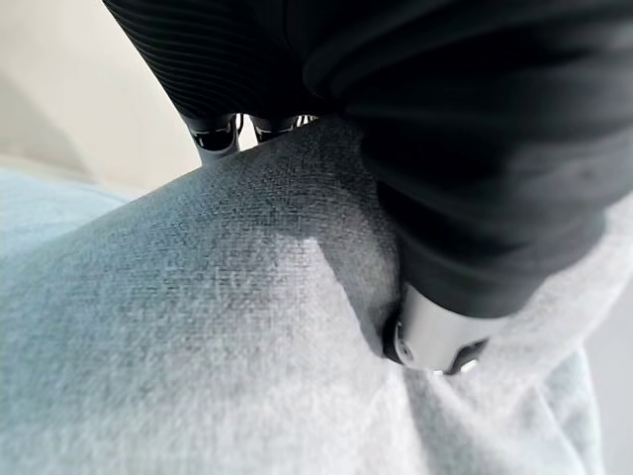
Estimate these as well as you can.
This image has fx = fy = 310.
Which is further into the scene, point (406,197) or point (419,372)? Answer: point (419,372)
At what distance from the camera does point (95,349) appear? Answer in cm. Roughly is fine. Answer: 7
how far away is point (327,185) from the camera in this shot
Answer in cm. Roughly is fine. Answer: 8
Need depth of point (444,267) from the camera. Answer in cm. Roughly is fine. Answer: 7
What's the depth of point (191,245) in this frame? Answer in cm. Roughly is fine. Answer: 8
